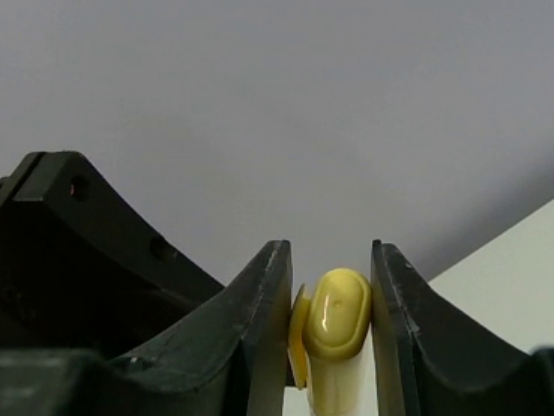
> In this picture, how far from the camera is the spot at pixel [320, 195] (cm)?
I'd say 58.8 centimeters.
> How far is the spot at pixel [137, 50] located from the spot at pixel [180, 83] (cm)?
About 4.4 centimeters, straight-line.
> Depth to the spot at pixel [228, 301], please. (Unit: cm)
10.4 centimeters, roughly.
> Report the depth difference of the spot at pixel [428, 18] with respect to the spot at pixel [152, 359]. (Unit: cm)
Roughly 44.2 centimeters.
> If you stretched a string from the spot at pixel [428, 18] straight to the spot at pixel [320, 195], how long would it be (cm)?
The distance is about 19.8 centimeters.
> For this image, is the camera closer to the spot at pixel [180, 83] or not, when compared with the spot at pixel [521, 356]? True or false?
False
> Give an estimate of the distance between the spot at pixel [521, 356] and the spot at pixel [152, 359]. (Unit: cm)
About 4.8 centimeters.
> What's the range from the camera to the spot at pixel [137, 50] (cm)?
The camera is 47.4 centimeters from the spot at pixel [137, 50].
